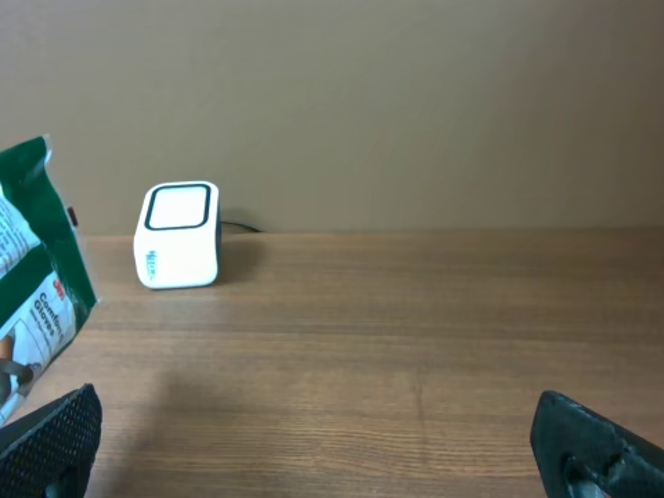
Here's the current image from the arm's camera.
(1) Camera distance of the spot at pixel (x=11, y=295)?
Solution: Roughly 234 millimetres.
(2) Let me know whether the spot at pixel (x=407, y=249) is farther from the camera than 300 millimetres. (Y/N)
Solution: Y.
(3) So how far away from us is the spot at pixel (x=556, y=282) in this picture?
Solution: Roughly 501 millimetres.
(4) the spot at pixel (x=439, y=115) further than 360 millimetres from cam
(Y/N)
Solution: Y.
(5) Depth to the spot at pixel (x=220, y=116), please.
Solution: Roughly 569 millimetres.
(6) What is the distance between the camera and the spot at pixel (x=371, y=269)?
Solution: Roughly 537 millimetres.
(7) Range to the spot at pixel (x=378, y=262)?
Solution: Roughly 551 millimetres.
